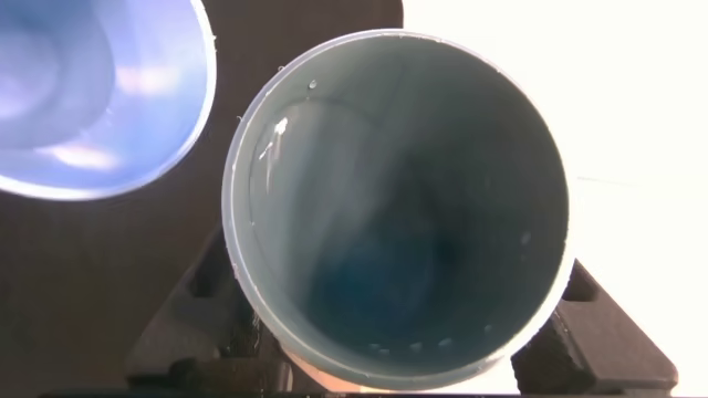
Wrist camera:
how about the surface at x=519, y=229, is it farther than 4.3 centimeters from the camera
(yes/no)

yes

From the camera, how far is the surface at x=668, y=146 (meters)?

0.393

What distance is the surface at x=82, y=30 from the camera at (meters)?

0.147

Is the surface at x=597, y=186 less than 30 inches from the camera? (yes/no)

yes

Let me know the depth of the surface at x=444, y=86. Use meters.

0.087

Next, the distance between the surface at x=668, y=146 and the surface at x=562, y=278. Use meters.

0.459

